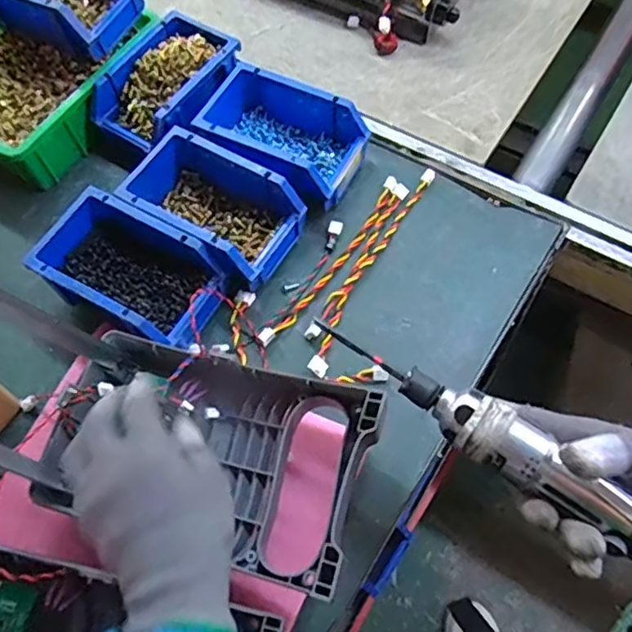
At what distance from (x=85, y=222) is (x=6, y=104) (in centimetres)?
20.6

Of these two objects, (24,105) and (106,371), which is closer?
(106,371)

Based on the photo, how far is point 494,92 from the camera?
733 millimetres

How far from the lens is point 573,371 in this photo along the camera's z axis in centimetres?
119.7

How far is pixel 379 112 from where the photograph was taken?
2.406 ft

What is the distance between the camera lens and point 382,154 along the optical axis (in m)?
0.668

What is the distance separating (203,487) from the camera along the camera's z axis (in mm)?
357

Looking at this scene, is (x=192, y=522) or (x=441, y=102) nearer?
(x=192, y=522)

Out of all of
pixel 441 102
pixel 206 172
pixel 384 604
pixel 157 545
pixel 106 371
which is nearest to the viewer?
pixel 157 545

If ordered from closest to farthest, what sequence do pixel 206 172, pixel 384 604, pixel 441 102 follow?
pixel 206 172 → pixel 441 102 → pixel 384 604

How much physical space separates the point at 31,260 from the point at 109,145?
0.242 metres

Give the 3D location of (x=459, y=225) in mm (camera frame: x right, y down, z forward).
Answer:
(151, -95, 637)

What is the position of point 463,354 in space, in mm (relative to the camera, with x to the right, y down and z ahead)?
(139, 37, 569)

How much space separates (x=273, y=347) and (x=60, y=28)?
15.94 inches

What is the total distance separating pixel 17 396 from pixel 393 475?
0.360 m

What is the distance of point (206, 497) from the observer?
354 millimetres

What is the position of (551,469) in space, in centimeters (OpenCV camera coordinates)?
(14.7, 9.6, 37.7)

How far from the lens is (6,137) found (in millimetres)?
652

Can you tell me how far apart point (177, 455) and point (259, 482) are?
156mm

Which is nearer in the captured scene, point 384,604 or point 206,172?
point 206,172

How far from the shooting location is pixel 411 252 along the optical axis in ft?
2.047

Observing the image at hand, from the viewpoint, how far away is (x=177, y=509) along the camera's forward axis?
0.345 meters

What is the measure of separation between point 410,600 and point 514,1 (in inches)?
40.77
